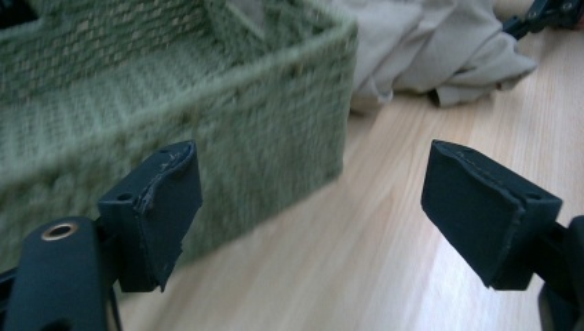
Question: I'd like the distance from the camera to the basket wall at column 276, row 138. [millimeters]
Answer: 156 mm from the camera.

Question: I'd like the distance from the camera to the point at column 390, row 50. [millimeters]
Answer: 196 mm from the camera.

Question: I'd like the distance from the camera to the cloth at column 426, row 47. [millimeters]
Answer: 231 mm from the camera.

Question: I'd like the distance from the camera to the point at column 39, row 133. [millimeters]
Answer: 285 mm from the camera.

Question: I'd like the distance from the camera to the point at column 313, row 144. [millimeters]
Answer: 177 mm from the camera.

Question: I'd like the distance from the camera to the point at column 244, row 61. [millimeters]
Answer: 292 mm from the camera.

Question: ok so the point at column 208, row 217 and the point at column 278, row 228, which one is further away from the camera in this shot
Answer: I'd go with the point at column 278, row 228.

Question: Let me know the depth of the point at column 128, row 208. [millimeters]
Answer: I'd estimate 62 mm.

